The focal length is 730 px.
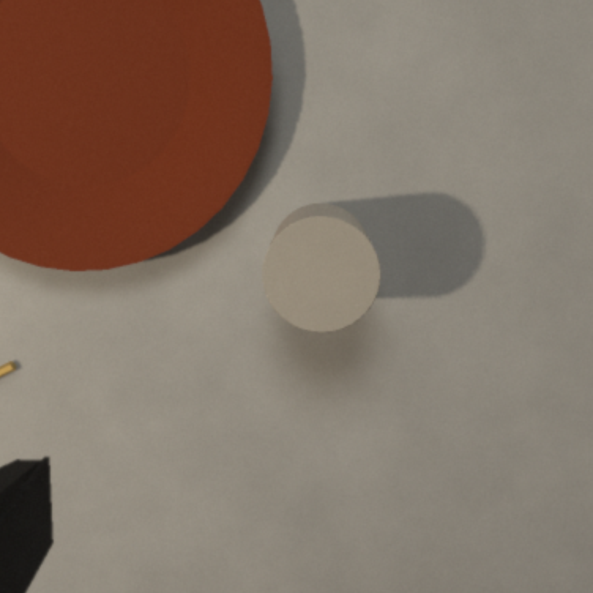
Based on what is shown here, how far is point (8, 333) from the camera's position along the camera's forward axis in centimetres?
36.5

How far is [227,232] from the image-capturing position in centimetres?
35.2

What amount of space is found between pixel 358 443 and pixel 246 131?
164 millimetres

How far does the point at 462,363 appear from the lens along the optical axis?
0.362 meters

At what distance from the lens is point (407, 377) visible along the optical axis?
364 millimetres

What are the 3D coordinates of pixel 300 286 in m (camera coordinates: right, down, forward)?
(0.002, -0.004, 0.291)

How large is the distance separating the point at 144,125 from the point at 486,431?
0.223 m

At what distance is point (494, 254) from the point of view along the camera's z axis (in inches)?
13.81

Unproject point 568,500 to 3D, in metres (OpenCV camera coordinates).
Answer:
(0.134, 0.100, 0.375)

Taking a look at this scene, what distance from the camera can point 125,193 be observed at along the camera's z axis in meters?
0.342

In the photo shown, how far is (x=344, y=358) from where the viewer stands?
0.363 m

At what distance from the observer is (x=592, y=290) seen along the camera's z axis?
0.353 meters

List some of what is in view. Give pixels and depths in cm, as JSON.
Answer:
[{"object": "plate", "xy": [76, 67], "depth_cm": 33.3}, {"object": "cylinder", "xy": [320, 268], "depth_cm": 29.0}]
